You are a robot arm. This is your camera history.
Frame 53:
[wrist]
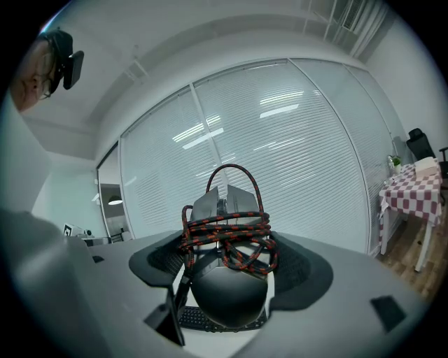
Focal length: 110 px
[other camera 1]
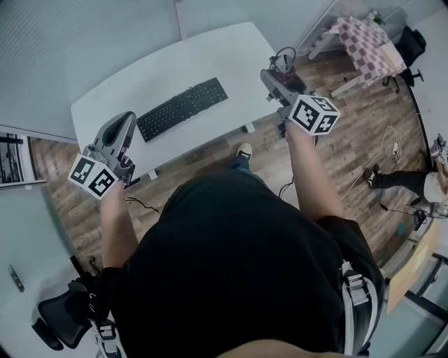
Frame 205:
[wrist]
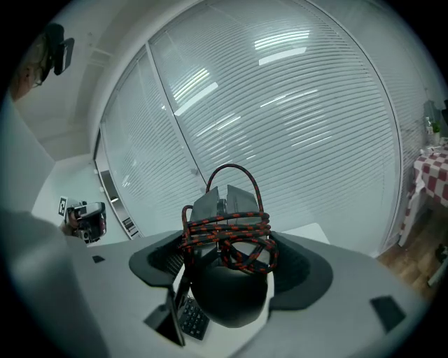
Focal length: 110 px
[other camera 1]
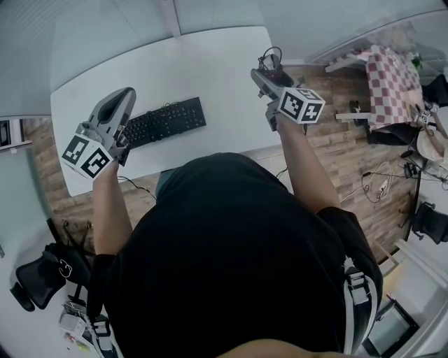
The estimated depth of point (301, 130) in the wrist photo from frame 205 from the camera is 14 inches.
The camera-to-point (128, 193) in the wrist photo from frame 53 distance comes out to 37 inches.
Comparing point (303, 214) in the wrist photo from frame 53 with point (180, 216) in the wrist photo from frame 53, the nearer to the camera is point (303, 214) in the wrist photo from frame 53.
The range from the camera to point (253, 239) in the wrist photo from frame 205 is 3 inches.
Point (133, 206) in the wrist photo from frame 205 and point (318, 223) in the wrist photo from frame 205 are 58 inches apart.
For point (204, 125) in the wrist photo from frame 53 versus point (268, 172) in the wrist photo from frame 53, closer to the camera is point (268, 172) in the wrist photo from frame 53.
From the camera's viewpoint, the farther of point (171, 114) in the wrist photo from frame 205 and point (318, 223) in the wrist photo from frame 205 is point (171, 114) in the wrist photo from frame 205.
